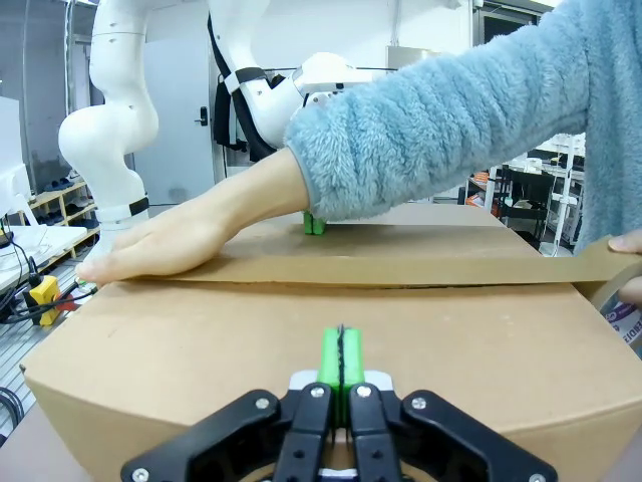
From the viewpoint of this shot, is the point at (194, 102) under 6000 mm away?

Yes

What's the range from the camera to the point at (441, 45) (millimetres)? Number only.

2867

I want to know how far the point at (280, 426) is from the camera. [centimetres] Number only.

9.9

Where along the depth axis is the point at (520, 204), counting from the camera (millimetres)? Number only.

2423

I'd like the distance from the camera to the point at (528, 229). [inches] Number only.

100.9

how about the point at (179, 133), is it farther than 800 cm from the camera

No

